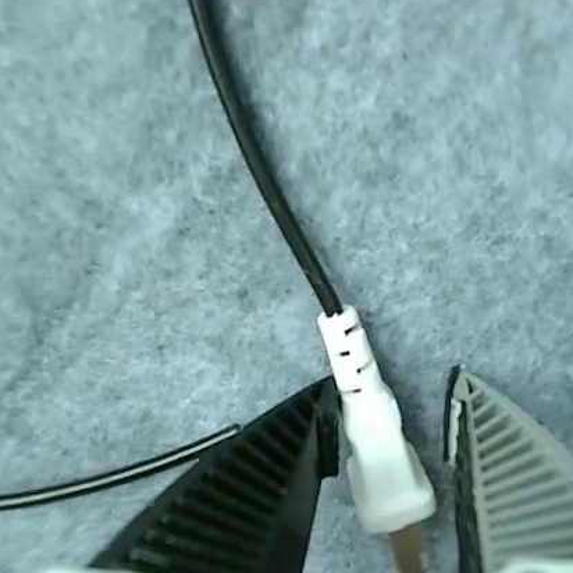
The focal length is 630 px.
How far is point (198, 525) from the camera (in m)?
0.09
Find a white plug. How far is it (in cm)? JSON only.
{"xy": [394, 494], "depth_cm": 12.0}
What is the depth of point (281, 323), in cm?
11.9
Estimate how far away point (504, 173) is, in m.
0.11
